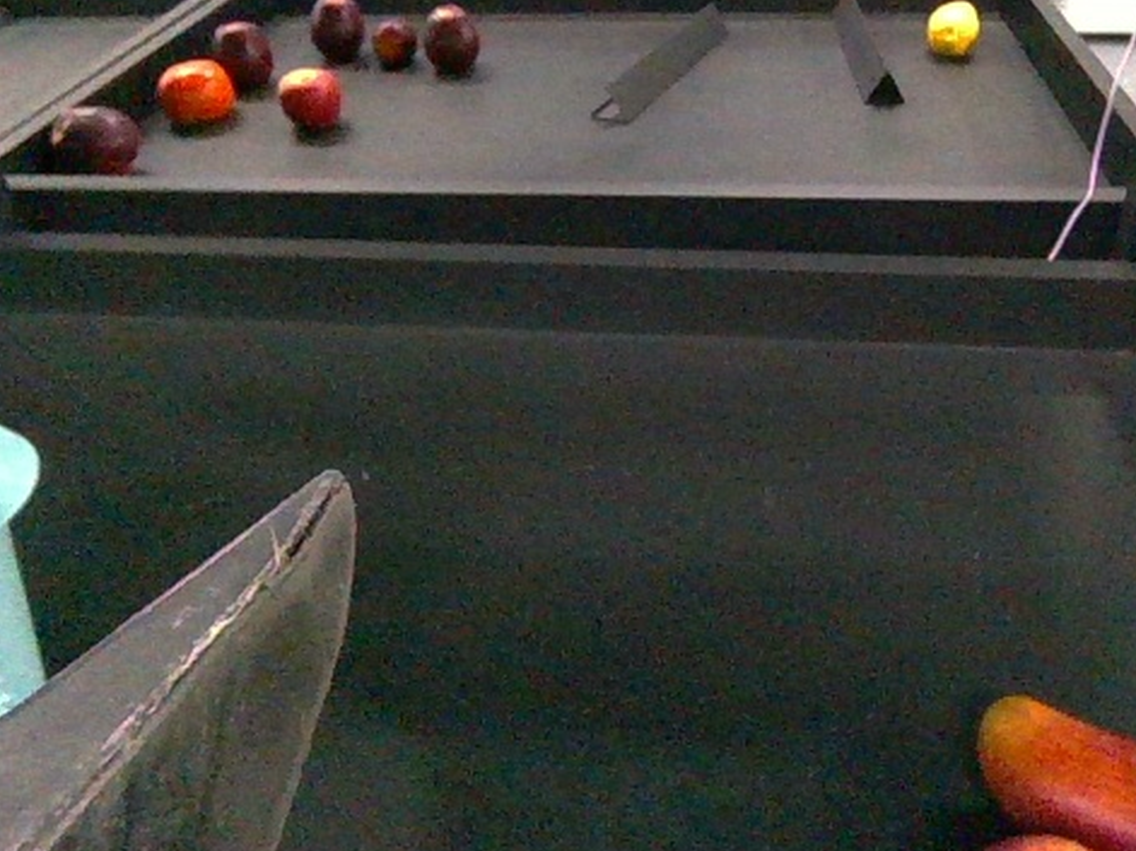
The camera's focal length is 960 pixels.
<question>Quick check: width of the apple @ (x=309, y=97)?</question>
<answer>I'd put it at 7.3 cm.</answer>
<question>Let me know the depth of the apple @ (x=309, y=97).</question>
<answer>Roughly 113.9 cm.</answer>
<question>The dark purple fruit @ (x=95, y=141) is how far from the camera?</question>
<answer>It's 102.5 cm away.</answer>
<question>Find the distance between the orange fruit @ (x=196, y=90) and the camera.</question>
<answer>The orange fruit @ (x=196, y=90) sits about 116.4 cm away.</answer>
